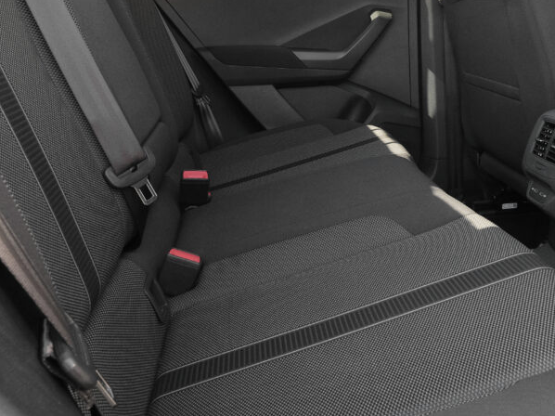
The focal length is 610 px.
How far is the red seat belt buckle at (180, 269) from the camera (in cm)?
80.5
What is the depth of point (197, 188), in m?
1.067
